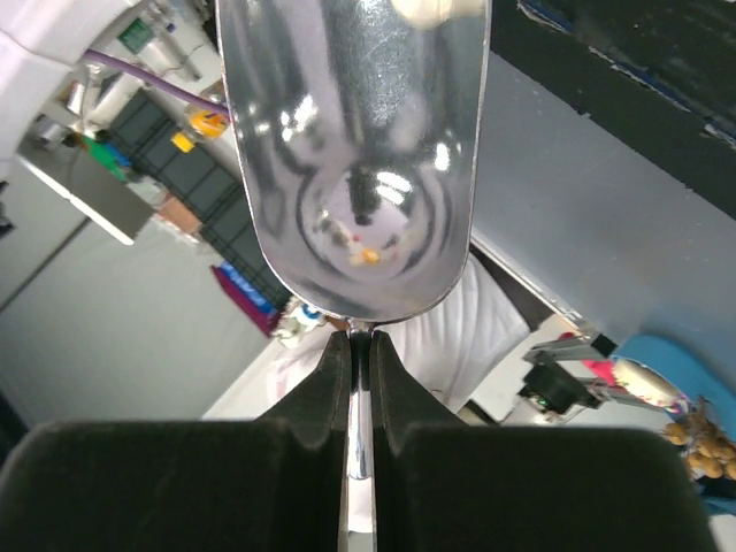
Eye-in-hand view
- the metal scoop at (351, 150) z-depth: 10.9 centimeters
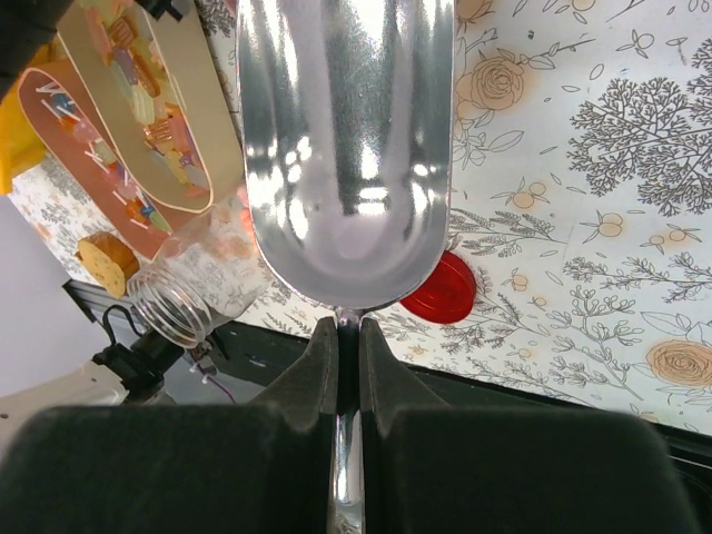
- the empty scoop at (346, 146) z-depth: 12.1 centimeters
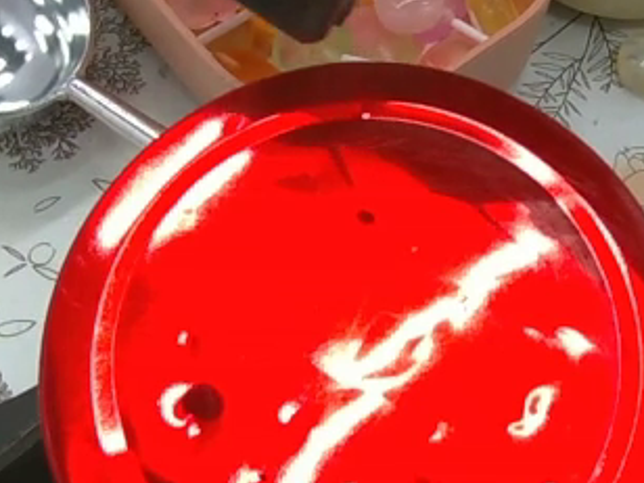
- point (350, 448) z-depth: 7.4 centimeters
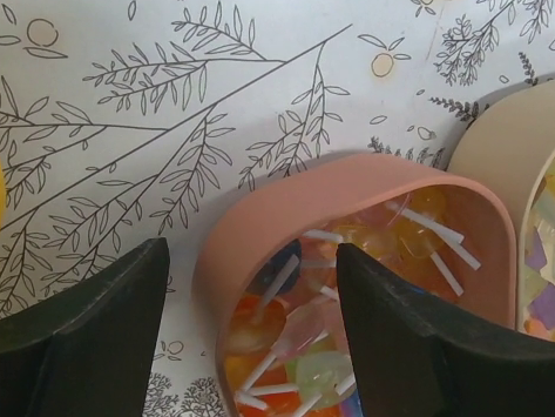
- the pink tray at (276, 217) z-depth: 13.0 centimeters
